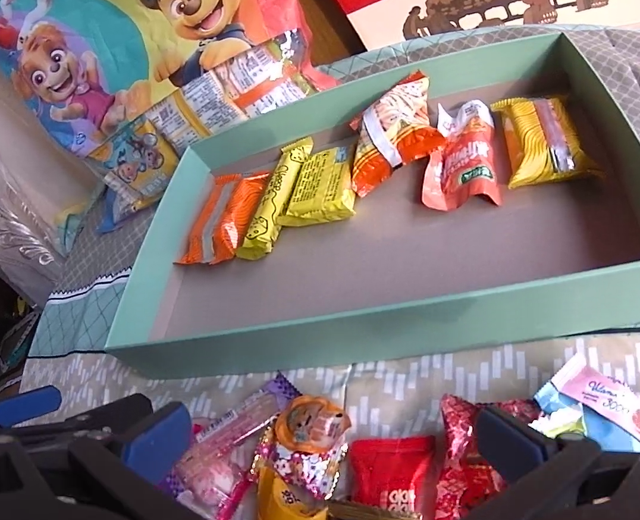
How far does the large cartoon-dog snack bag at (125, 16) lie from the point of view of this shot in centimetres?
39.4 cm.
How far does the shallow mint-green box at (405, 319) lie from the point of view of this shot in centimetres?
21.9 cm.
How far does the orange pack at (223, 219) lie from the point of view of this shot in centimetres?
38.9 cm.
